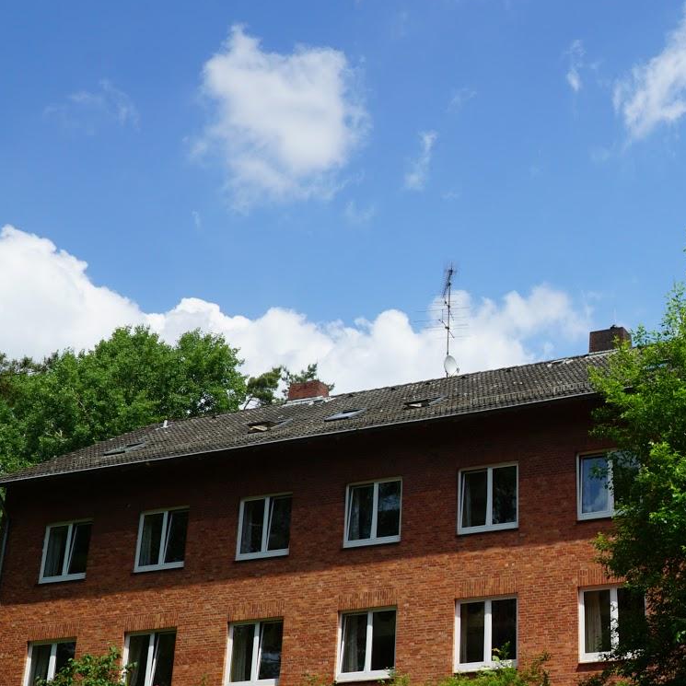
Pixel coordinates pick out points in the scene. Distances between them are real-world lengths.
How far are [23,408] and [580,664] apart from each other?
29.6m

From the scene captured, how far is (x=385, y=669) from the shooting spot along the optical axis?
26.0 m

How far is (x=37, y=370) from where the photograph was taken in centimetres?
5224

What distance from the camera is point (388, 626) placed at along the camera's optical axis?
26576mm

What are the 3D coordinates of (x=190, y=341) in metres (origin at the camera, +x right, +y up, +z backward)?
(-5.94, 0.06, -51.30)

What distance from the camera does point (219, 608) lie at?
2831 cm

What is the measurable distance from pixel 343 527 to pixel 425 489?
200 centimetres

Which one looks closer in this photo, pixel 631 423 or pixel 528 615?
pixel 631 423

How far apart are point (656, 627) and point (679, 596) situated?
30.4 inches

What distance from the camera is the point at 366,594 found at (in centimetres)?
2679

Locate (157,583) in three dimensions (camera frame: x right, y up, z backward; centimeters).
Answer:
(-415, -539, -2936)

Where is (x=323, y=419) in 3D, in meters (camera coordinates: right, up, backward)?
(-0.46, -1.81, -31.00)

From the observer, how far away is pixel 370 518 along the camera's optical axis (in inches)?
1097

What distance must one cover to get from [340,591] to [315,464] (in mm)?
3151

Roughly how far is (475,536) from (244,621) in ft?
18.0

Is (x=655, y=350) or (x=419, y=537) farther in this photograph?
(x=419, y=537)

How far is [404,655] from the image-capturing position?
84.6 feet

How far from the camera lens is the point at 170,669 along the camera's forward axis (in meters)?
28.5

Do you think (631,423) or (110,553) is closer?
(631,423)

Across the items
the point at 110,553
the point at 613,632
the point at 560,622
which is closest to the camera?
the point at 613,632

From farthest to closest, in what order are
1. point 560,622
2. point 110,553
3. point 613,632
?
point 110,553 > point 560,622 > point 613,632

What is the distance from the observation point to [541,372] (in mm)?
30704

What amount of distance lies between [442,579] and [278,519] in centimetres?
454
